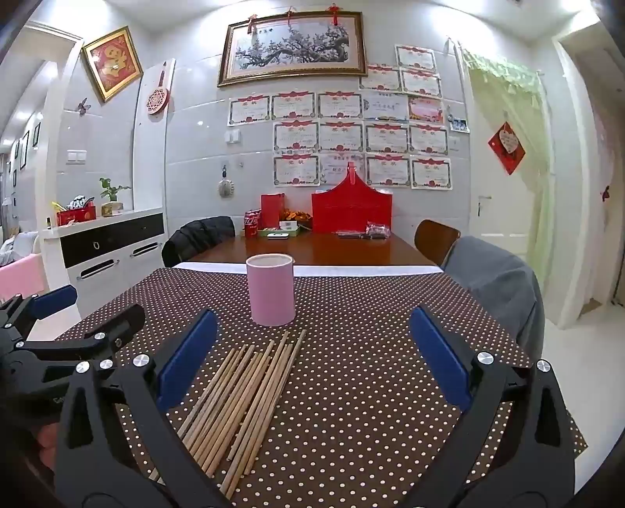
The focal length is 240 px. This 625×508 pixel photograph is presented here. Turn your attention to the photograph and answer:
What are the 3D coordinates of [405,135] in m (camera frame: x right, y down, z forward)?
(0.552, -0.635, 1.291)

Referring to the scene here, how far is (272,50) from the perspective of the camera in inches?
47.85

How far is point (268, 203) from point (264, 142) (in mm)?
402

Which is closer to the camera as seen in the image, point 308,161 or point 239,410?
point 239,410

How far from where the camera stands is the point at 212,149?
1398mm

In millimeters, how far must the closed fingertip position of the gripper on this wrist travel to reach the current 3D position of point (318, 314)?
320

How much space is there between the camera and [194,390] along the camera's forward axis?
0.23 m

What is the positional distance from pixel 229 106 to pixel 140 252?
110.4 centimetres

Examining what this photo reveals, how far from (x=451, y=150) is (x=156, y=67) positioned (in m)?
2.27

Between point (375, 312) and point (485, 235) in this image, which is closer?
point (375, 312)

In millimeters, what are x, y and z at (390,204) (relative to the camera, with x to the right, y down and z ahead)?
(395, -182, 1192)

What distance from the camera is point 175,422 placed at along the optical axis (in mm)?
172

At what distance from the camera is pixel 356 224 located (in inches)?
48.25

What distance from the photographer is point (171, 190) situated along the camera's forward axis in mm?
1476

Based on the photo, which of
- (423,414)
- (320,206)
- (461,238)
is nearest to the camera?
(423,414)

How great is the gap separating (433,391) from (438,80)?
1.71 meters

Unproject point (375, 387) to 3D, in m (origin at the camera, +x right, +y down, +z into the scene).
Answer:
(0.074, 0.178, 0.246)

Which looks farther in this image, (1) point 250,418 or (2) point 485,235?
(2) point 485,235

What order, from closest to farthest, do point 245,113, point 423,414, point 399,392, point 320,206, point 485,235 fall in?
point 423,414 < point 399,392 < point 320,206 < point 245,113 < point 485,235

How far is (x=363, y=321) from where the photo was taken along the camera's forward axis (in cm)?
40.1

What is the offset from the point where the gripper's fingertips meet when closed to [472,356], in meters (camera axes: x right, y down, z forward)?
(0.058, 0.007, -0.061)

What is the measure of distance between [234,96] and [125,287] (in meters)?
1.38

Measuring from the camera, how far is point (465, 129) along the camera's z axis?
4.066 feet

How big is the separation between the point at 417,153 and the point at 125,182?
2057 mm

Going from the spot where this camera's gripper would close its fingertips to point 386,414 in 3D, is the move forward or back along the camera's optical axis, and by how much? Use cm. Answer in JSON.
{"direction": "forward", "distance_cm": 7.3}

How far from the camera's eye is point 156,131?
1.37 metres

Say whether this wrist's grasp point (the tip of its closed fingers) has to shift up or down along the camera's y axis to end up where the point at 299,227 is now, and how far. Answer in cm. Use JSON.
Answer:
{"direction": "up", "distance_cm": 10.5}
